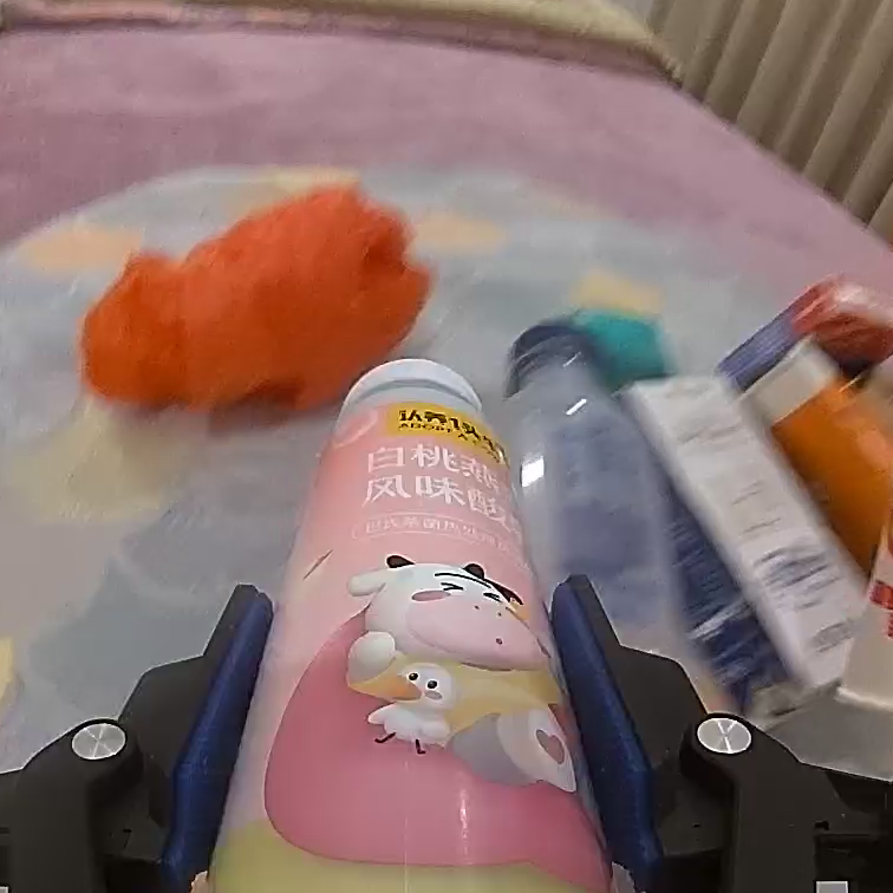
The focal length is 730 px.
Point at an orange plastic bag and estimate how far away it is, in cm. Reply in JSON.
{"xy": [251, 311], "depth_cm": 22.7}
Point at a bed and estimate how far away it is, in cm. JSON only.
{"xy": [321, 110], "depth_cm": 101.3}
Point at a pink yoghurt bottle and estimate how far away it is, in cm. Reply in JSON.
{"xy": [416, 701], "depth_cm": 8.1}
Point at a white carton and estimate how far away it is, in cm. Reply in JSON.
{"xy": [747, 535], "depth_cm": 22.8}
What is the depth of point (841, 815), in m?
0.062
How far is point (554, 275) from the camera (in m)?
0.373
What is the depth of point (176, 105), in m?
0.929
